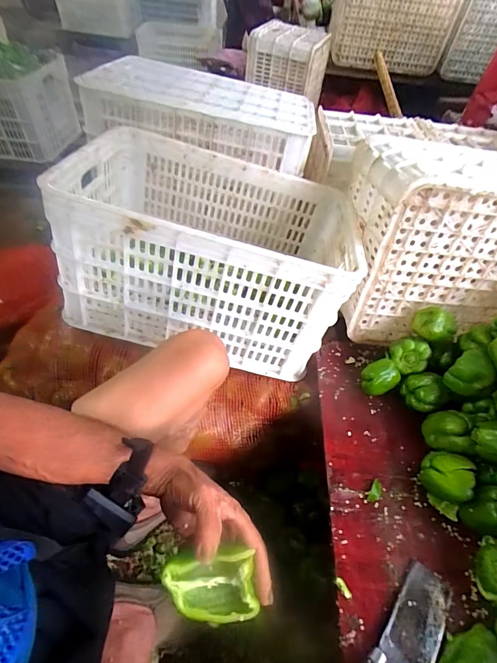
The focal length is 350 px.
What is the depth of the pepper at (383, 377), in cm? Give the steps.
Edges: (361, 387), (397, 367)
Real size ≈ 7.5 cm
Apparent size = sqrt((397 - 361)^2 + (387 - 367)^2) = 41 px
Distance from the camera = focal length * real size / apparent size = 350 * 7.5 / 41 = 64.0 cm
